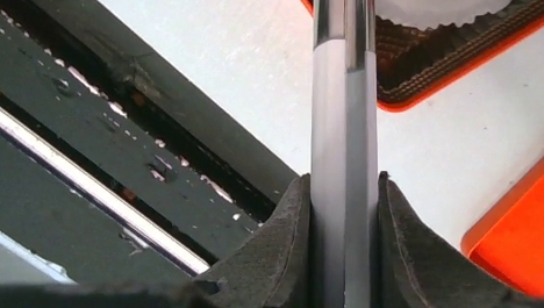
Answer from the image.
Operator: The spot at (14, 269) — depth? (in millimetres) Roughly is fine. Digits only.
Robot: 355
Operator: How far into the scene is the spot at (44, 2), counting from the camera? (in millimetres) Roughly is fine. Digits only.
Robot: 286
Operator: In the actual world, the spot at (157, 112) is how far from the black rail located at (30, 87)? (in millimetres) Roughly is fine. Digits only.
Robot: 68
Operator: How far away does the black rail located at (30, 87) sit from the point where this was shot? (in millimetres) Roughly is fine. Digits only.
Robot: 301
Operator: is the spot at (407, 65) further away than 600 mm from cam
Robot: No.
